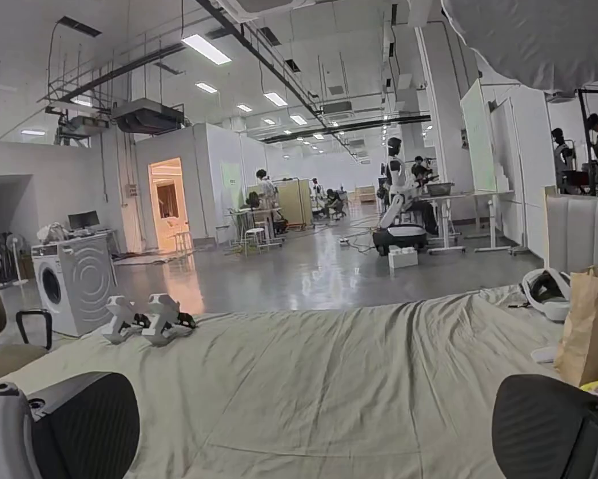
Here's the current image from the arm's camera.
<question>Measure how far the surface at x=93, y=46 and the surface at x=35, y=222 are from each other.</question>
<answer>406.9 cm.</answer>
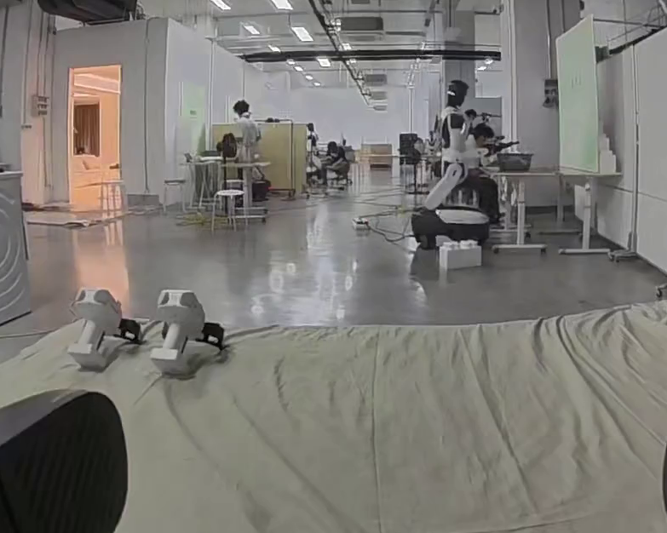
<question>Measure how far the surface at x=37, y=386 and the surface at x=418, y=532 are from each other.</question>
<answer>83.0 cm.</answer>
